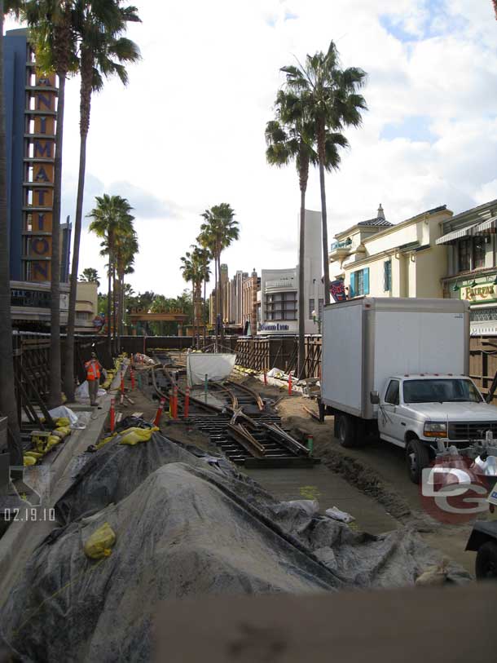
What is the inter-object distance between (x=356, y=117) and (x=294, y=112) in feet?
9.80

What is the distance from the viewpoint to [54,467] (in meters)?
11.1

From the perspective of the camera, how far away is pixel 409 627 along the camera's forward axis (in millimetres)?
1597

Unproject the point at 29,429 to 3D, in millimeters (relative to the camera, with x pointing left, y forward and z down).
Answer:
(5140, 14086, 2297)

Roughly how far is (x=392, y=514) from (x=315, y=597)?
8615 millimetres

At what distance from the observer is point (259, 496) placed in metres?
8.27

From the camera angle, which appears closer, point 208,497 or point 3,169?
point 208,497

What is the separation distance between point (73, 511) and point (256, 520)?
3483 millimetres

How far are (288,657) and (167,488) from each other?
356cm

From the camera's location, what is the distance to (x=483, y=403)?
1160cm

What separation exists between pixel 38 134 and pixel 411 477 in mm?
35619

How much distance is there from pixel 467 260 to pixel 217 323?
38.2m

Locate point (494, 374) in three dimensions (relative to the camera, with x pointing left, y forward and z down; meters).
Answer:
(-6.86, 16.73, 1.21)

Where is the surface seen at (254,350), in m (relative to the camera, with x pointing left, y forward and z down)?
(-0.47, 45.62, 1.43)

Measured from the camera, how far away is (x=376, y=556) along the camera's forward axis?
20.8 feet

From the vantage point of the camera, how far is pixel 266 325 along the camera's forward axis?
68875 millimetres

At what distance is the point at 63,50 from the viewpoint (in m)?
18.9

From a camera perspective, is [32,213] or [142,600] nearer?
[142,600]

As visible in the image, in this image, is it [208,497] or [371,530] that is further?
[371,530]

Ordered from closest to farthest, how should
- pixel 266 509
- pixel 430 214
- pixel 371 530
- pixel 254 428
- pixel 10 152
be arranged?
pixel 266 509, pixel 371 530, pixel 254 428, pixel 430 214, pixel 10 152

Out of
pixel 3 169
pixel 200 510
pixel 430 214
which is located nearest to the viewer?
pixel 200 510

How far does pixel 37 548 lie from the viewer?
19.4 ft

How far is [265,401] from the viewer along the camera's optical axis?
82.8ft
